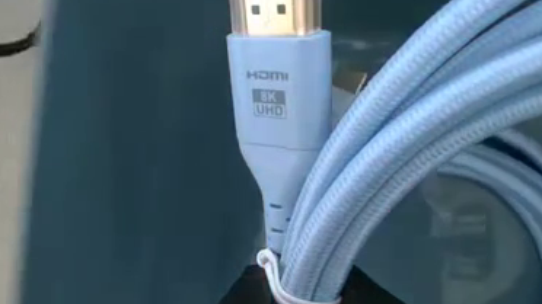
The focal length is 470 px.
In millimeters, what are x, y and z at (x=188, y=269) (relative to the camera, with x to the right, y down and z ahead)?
(-33, 47, 183)

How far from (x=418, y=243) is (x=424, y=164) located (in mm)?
110

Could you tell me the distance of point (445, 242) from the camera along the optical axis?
0.188 m

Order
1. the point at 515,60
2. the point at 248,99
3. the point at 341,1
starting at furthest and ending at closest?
the point at 341,1
the point at 248,99
the point at 515,60

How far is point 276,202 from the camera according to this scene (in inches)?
4.15

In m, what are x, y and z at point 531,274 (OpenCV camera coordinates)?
(0.102, 0.048, 0.184)

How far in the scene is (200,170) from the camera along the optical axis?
7.08 inches

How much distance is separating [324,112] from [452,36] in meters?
0.029

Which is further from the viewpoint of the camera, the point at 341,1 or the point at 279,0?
the point at 341,1

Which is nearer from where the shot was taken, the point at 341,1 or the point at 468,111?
the point at 468,111

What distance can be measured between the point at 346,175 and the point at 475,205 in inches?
4.62

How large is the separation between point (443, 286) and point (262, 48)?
0.449ft

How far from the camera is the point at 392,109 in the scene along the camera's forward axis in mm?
89

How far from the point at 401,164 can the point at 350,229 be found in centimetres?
1.5

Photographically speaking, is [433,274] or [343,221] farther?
[433,274]

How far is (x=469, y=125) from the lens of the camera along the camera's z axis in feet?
0.284

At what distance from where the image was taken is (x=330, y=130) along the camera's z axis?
0.103 metres

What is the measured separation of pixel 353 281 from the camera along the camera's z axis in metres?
0.092

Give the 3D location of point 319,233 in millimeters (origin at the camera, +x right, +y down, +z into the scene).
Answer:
(9, 16, 90)

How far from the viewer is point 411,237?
0.189m

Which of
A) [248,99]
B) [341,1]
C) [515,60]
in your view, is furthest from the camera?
[341,1]

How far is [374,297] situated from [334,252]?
0.037 feet

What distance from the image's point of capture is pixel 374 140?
0.088 meters
